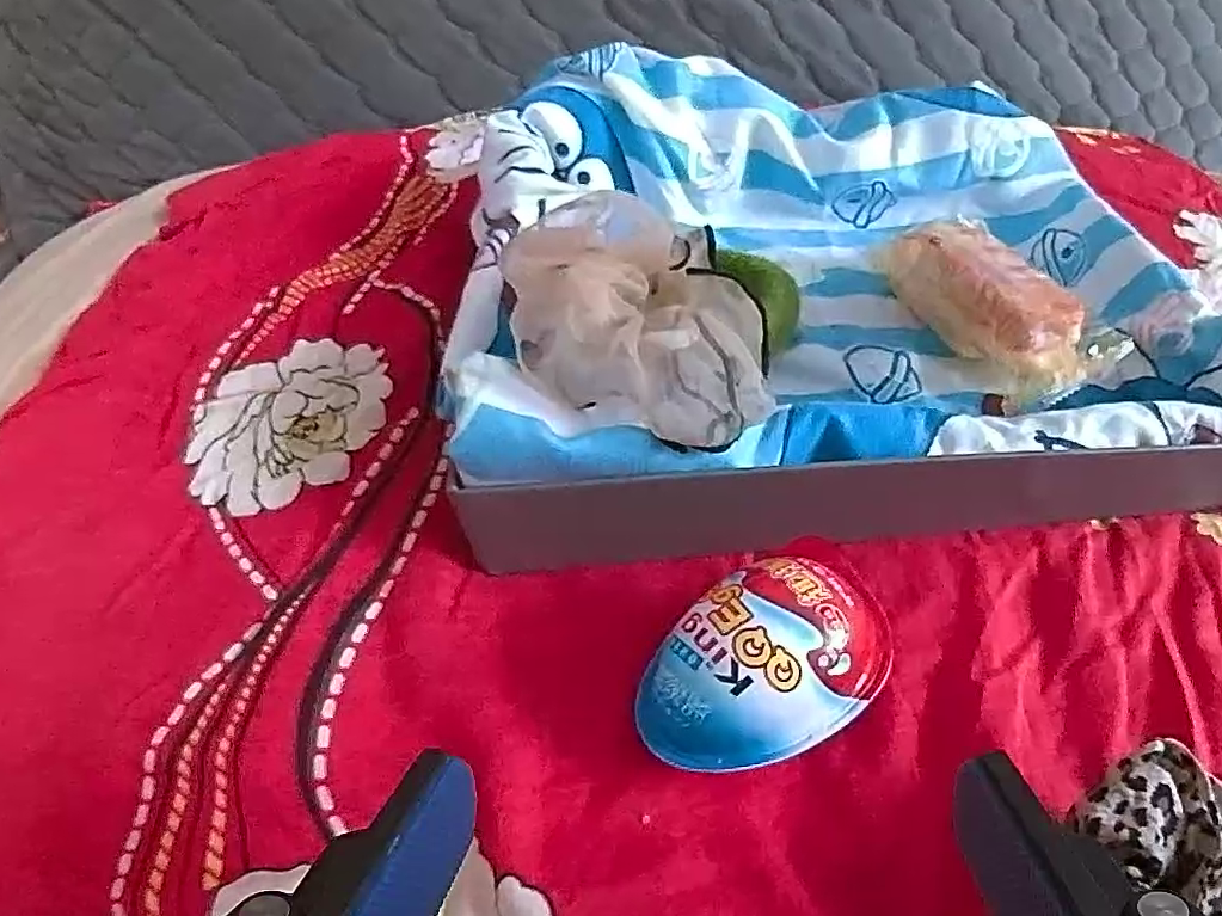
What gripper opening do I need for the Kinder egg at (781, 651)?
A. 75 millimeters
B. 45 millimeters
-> B. 45 millimeters
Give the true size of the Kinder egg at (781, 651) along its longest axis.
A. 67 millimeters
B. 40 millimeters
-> A. 67 millimeters
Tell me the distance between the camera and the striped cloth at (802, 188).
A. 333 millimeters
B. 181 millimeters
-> A. 333 millimeters
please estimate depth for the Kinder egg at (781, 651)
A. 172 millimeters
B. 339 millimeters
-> A. 172 millimeters
